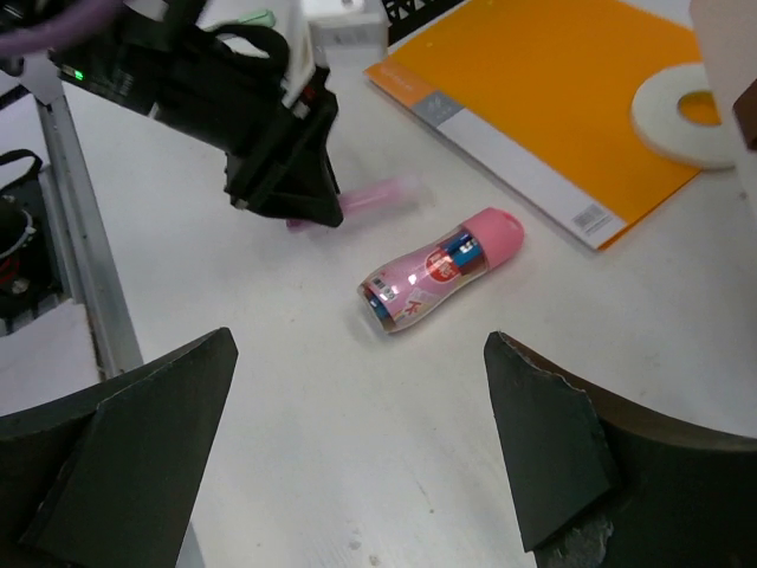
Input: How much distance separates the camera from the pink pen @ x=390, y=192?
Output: 401mm
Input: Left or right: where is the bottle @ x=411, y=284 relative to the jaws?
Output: Right
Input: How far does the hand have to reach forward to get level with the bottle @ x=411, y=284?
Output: 132mm
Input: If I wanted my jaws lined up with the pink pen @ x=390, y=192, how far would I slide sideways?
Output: 15mm to the right
